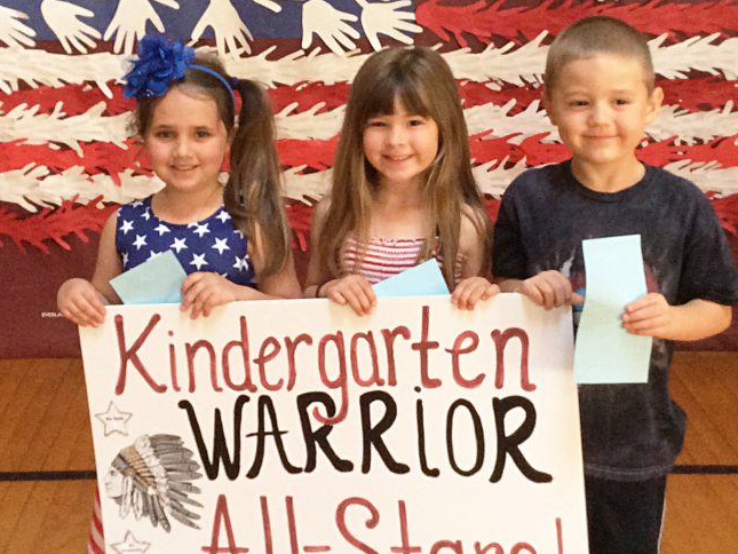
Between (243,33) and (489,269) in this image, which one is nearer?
(489,269)

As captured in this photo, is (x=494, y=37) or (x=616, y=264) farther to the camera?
(x=494, y=37)

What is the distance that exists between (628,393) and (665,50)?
188 cm

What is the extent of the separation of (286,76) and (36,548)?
1.50 meters

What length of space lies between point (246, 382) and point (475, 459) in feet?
1.09

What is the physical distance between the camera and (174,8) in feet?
10.5

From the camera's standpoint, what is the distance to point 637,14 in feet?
10.5

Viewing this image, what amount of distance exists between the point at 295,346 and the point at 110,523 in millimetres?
380

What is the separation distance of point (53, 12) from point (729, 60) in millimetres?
1867

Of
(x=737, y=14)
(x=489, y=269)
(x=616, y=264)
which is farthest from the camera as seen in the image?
(x=737, y=14)

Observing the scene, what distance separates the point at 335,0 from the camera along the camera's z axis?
3.19 meters

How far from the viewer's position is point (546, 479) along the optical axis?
5.14 ft

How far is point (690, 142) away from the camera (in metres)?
3.28

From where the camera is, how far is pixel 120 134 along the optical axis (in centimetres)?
327

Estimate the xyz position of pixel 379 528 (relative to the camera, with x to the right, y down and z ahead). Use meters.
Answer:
(0.01, 0.35, 1.62)

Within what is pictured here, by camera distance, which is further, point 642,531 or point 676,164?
point 676,164

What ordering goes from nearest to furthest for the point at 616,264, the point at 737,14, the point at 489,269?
the point at 616,264 < the point at 489,269 < the point at 737,14

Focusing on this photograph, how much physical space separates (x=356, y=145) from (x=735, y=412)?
5.62 ft

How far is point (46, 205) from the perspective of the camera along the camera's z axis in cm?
334

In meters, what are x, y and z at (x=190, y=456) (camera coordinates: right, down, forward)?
(-0.25, 0.25, 1.64)

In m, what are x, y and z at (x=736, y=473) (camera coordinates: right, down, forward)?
(0.83, 0.44, 2.62)

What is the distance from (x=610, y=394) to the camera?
1.57 m

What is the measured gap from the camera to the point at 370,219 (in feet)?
5.61
